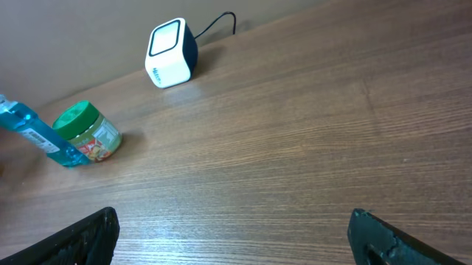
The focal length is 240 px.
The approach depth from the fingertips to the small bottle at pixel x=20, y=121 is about 0.258m.
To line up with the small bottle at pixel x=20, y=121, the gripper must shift left.
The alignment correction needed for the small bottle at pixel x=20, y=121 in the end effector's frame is 0.324m left and 0.062m down.
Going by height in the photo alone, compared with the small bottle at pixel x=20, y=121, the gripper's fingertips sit lower.
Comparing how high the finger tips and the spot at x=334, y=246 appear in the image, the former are higher.
